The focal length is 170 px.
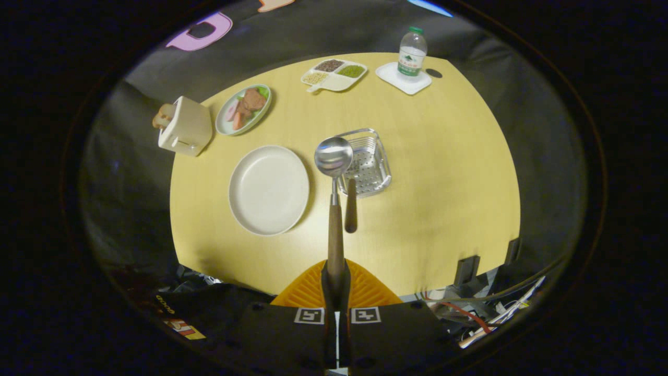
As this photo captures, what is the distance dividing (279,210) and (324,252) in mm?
138

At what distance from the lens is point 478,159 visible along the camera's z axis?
289mm

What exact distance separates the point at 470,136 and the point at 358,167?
0.305 meters

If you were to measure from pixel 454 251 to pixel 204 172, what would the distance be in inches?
28.09

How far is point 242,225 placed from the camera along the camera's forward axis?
13.06 inches

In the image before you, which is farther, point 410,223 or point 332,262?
point 410,223

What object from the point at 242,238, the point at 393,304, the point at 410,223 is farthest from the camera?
the point at 242,238

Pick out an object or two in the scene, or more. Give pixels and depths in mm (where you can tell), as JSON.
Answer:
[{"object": "holder", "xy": [365, 162], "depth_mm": 329}, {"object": "fork", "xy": [351, 206], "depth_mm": 192}, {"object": "counter", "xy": [443, 172], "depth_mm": 302}, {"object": "plate", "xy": [269, 189], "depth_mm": 361}, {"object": "spoon", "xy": [334, 172]}]

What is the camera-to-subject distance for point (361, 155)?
329mm

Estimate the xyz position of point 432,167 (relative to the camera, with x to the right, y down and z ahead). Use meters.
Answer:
(0.194, -0.065, 0.309)

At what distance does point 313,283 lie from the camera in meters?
0.099

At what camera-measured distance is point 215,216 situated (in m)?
0.388

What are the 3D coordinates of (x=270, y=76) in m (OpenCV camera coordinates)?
(-0.249, -0.504, 0.449)

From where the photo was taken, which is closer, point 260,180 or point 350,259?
point 350,259

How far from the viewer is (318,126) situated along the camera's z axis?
1.212 ft

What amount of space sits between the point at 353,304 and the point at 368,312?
17mm

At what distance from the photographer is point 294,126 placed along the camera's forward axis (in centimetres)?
38.2

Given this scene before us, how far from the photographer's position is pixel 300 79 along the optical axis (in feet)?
1.360
